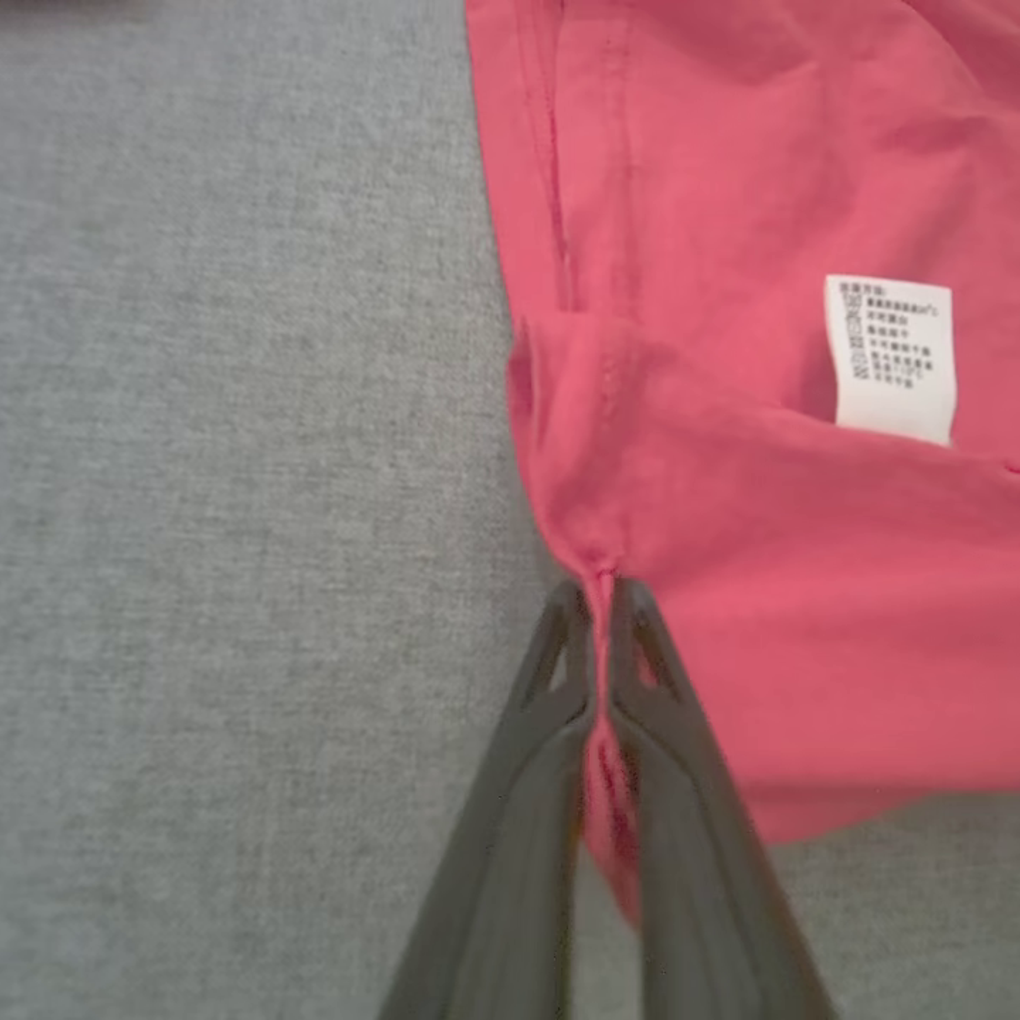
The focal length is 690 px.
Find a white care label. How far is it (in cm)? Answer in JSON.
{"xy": [888, 354], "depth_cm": 13.0}
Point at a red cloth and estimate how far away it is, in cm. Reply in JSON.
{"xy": [969, 609], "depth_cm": 13.3}
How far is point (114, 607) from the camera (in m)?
0.11
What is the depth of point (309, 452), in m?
0.12
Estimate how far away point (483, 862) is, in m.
0.06
